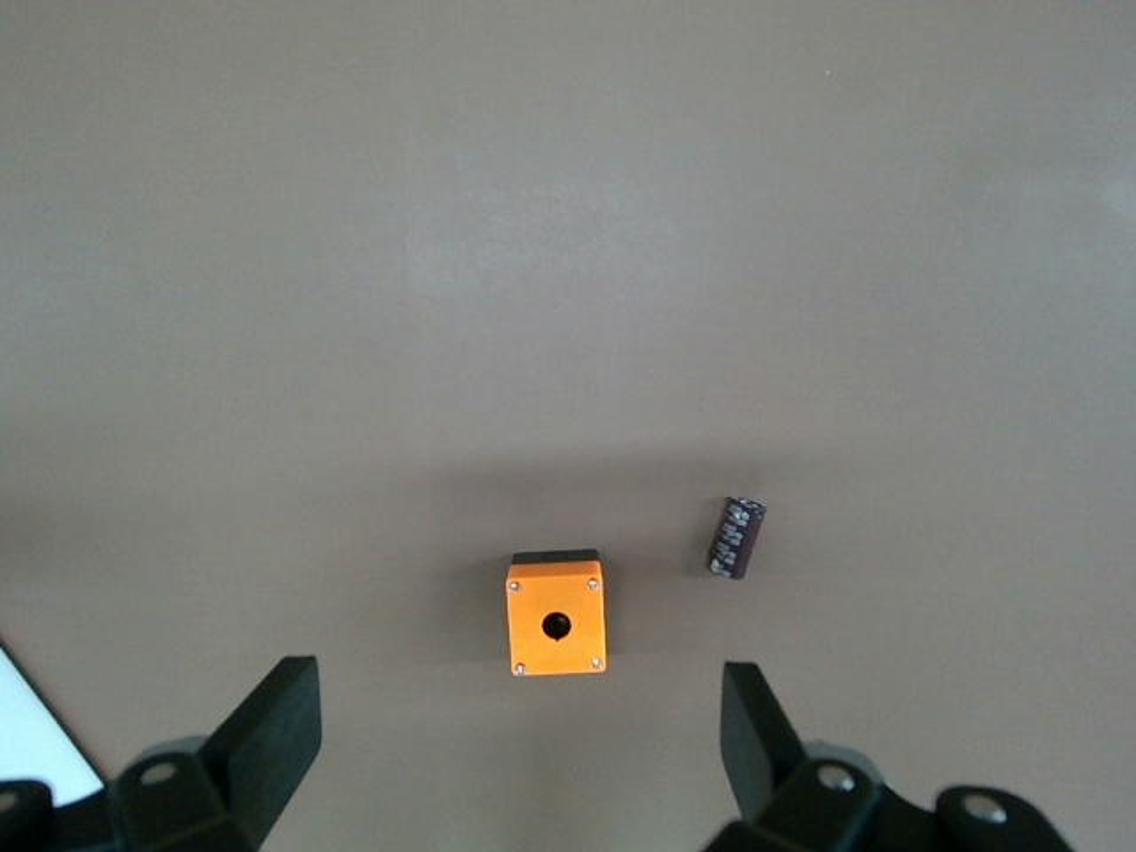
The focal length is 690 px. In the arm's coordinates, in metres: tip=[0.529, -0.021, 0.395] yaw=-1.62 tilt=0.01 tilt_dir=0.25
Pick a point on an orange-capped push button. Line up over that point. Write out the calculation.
Orange-capped push button: pixel (554, 586)
Where the gripper would land: (556, 451)
Gap right in the image ≈ -0.001 m
Gap up in the image ≈ -0.092 m
Image right, in the arm's axes = (cos(yaw), sin(yaw)) = (cos(-1.62), sin(-1.62)) = (-0.049, -0.999)
Image up, in the arm's axes = (-sin(yaw), cos(yaw)) = (0.999, -0.049)
Move = gap right × image right + gap up × image up = -0.001 × (-0.049, -0.999) + (-0.092) × (0.999, -0.049) = (-0.092, 0.006) m
Goal = tip + move = (0.529, -0.021) + (-0.092, 0.006) = (0.437, -0.015) m
Distance to move = √((-0.092)² + 0.006²) = 0.092 m
Lined up to begin with (within 0.02 m)? 0.092 ≥ 0.02, so no
